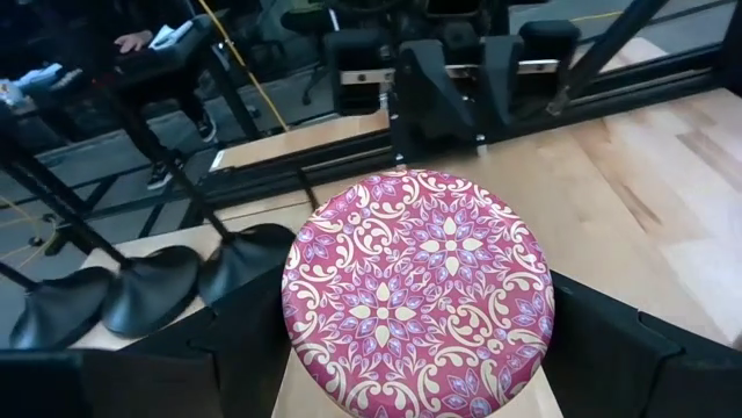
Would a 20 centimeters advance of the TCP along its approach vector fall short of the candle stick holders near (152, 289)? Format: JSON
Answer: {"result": false}
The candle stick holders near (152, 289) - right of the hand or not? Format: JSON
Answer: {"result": false}
